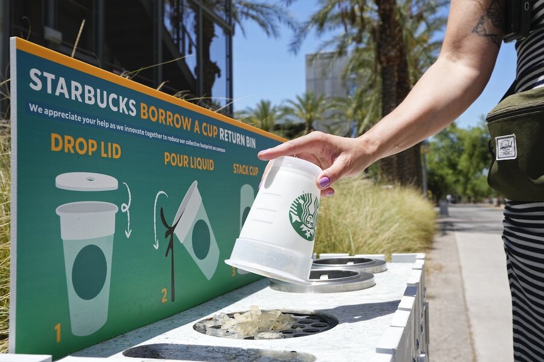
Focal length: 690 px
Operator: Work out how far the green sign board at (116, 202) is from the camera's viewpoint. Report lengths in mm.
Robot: 936
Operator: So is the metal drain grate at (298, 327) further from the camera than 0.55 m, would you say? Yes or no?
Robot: Yes
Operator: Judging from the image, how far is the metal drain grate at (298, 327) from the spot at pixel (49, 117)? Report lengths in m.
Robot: 0.444
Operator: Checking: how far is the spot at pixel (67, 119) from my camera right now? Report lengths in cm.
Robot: 86.4
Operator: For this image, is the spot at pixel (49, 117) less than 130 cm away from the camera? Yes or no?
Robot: Yes
